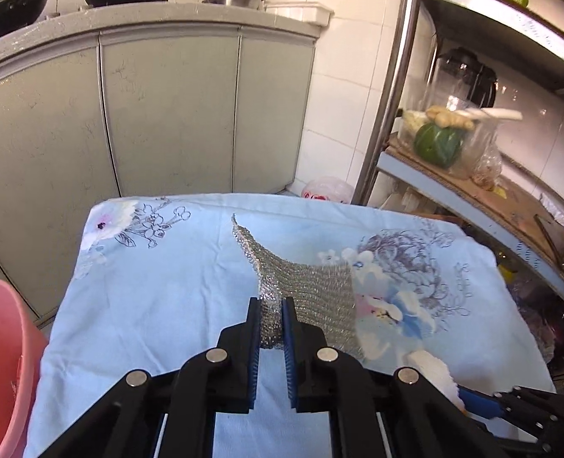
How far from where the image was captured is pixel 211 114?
0.692m

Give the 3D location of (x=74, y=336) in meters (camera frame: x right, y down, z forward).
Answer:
(-0.170, 0.086, 0.150)

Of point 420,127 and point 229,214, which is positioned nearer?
point 229,214

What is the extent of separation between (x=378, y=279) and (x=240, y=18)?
28.79 inches

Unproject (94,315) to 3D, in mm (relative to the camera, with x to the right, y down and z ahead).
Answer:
(-160, 72, 172)

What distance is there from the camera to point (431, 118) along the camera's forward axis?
16.08 inches

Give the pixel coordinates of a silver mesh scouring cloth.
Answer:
(307, 292)

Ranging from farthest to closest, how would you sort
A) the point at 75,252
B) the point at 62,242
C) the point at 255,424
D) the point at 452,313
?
the point at 75,252
the point at 62,242
the point at 452,313
the point at 255,424

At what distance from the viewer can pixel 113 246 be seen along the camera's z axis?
22.8cm

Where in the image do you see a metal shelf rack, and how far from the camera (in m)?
(445, 190), 0.424 m

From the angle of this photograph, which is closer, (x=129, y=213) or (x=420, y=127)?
(x=129, y=213)

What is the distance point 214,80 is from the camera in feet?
2.061

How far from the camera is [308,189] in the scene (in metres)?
1.004

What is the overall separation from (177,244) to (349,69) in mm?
902

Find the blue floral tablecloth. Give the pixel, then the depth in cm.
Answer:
(172, 275), 22.3 cm

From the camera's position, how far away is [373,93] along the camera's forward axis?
2.647 ft

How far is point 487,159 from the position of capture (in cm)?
43.6

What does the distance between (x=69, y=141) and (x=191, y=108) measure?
0.336 meters

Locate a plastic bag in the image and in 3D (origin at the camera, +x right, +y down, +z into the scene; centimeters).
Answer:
[324, 190], at (16.2, -14.5, 97.3)

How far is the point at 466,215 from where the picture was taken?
410mm

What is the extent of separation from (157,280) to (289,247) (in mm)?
135
